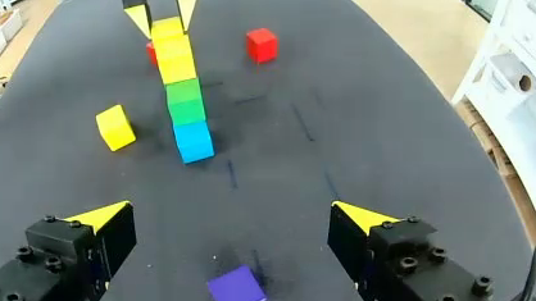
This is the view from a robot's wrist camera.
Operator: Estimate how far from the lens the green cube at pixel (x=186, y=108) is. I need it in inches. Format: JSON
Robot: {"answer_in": 9.0}
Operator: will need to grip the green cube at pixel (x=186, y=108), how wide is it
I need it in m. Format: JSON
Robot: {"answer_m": 0.030}
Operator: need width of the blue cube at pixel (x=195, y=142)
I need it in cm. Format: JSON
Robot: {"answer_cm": 3.1}
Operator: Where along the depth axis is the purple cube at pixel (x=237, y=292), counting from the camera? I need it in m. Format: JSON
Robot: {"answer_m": 0.147}
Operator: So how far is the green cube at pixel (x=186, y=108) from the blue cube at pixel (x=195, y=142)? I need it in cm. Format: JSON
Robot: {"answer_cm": 3.3}
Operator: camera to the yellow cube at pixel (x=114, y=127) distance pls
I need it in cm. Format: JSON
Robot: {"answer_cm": 24.8}
